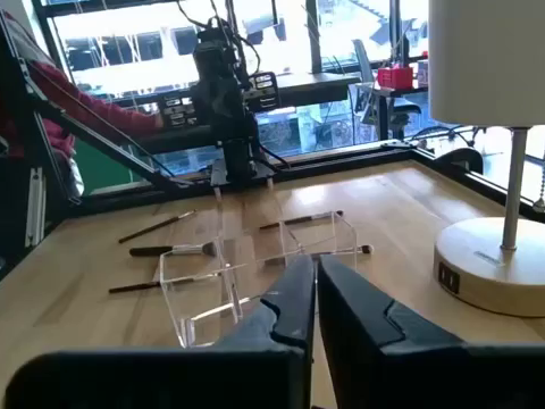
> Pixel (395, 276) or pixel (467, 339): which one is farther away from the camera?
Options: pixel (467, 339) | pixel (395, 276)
pixel (395, 276)
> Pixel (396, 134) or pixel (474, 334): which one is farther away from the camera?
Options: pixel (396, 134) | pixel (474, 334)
pixel (396, 134)
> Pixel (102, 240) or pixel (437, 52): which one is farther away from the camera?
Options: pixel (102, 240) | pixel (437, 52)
pixel (102, 240)
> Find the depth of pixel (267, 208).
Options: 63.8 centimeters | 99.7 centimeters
63.8 centimeters
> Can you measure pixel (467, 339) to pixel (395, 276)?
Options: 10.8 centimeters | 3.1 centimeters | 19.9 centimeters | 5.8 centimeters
10.8 centimeters
